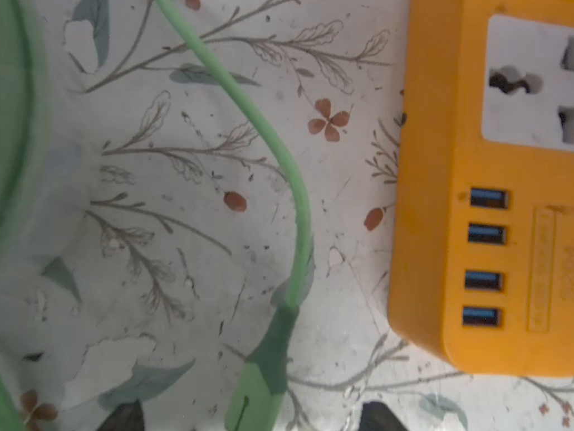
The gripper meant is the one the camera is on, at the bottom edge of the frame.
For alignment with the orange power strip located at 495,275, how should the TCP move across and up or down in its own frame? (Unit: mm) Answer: It's 65 millimetres to the right and 27 millimetres up.
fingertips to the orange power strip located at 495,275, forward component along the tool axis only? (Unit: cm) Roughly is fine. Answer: 2 centimetres.
